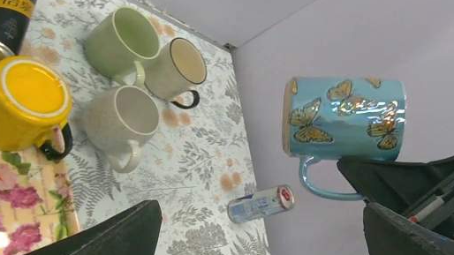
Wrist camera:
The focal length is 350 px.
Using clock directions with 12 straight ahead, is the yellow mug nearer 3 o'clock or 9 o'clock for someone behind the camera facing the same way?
9 o'clock
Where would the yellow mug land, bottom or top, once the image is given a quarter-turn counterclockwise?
bottom
